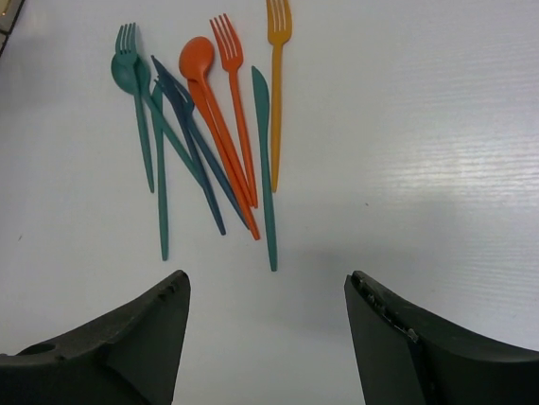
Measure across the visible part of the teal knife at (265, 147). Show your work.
Physical size: about 18.1 cm
Endpoints: (259, 71), (276, 269)
Size in pixels = sqrt((276 - 259)^2 + (269 - 71)^2) = 199 px
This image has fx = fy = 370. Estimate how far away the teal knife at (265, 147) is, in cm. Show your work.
Distance = focal length * physical size / size in pixels = 370 * 18.1 / 199 = 33.7 cm
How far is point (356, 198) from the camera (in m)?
0.310
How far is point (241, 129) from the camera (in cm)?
34.3
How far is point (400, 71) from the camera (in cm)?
29.0
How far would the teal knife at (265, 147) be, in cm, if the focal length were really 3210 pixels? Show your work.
Distance = focal length * physical size / size in pixels = 3210 * 18.1 / 199 = 292.0 cm
